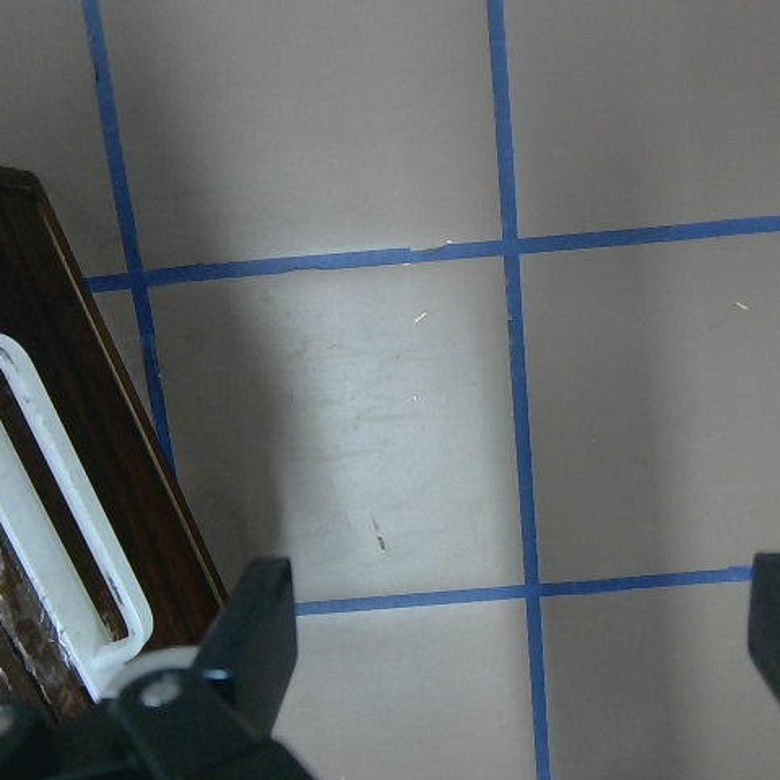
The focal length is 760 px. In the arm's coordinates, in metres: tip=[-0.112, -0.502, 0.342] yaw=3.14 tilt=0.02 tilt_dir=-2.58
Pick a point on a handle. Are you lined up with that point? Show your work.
Handle: at (98, 657)
Where the gripper would land: (485, 347)
Error right in the picture ~ -0.184 m
Error up in the picture ~ -0.117 m
Picture right, in the arm's axes = (cos(yaw), sin(yaw)) = (cos(3.14), sin(3.14)) = (-1.000, 0.002)
Picture up, in the arm's axes = (-sin(yaw), cos(yaw)) = (-0.002, -1.000)
Move = error right * picture right + error up * picture up = -0.184 * (-1.000, 0.002) + (-0.117) * (-0.002, -1.000) = (0.184, 0.117) m
Target = tip + move = (-0.112, -0.502) + (0.184, 0.117) = (0.072, -0.385) m
Distance to move = sqrt(0.184**2 + 0.117**2) = 0.218 m
Lined up (within 0.02 m)? 0.218 >= 0.02, so no
